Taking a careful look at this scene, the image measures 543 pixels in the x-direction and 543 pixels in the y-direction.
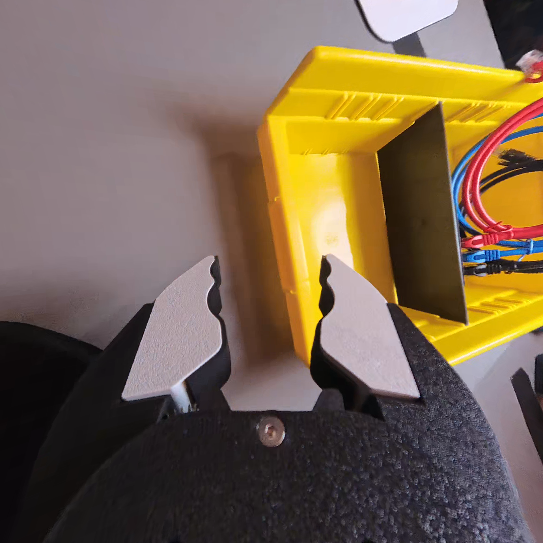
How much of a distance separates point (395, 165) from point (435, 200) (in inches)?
2.40

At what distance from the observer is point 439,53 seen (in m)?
0.30

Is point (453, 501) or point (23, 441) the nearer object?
point (453, 501)

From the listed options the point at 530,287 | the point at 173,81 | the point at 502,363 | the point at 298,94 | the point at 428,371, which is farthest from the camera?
the point at 502,363

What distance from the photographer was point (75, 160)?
0.18 m

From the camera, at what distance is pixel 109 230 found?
185mm

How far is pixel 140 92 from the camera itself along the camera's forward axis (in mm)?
191

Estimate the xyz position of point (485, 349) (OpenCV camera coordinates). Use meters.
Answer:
(0.166, 0.061, 0.177)

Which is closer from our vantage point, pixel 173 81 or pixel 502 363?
pixel 173 81

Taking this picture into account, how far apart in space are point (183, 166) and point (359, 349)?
0.674ft

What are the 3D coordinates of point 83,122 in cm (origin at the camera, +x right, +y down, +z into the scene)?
(-14.8, -11.7, 17.8)

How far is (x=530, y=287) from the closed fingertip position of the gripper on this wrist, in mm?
319

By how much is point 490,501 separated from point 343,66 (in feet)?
0.64

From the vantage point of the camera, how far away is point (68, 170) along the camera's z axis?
6.93 inches

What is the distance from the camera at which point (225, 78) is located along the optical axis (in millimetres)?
213

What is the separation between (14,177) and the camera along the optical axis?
0.17 metres

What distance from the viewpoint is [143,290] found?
194 mm

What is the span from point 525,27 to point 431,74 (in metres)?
2.00

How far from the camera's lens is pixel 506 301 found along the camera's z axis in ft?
0.80

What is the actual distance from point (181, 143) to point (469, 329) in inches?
11.93

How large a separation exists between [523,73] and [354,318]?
273 mm

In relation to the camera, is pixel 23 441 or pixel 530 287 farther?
pixel 530 287

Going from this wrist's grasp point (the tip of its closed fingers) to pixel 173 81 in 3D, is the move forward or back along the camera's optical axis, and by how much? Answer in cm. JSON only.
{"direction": "forward", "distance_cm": 5.4}

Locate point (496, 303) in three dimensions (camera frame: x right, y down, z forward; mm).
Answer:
(238, 34, 241)

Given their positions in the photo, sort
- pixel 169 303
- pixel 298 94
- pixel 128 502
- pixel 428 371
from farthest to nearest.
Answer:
pixel 298 94
pixel 169 303
pixel 428 371
pixel 128 502

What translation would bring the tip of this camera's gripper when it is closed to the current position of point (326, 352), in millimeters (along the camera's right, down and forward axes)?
(17, 34, -73)

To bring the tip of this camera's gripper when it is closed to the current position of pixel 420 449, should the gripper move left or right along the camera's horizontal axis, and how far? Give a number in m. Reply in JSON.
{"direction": "right", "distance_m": 0.033}
